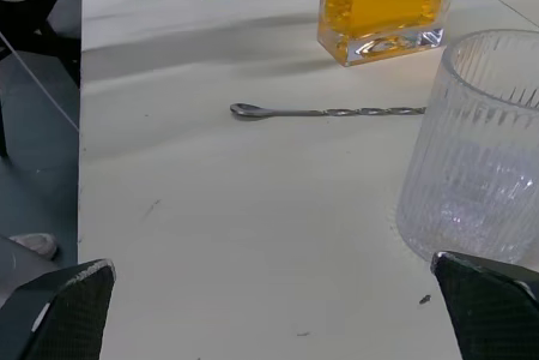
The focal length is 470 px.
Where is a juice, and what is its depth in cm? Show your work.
Position in the image: (382, 1)
Edges: (320, 9), (446, 9)
Size in the image = 446 - 320 = 126 px
Actual size ≈ 10.1 cm
Distance = focal length × actual size / size in the image = 470 × 10.1 / 126 = 37.7 cm
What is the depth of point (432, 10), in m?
0.365
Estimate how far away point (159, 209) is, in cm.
26.8
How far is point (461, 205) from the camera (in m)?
0.206
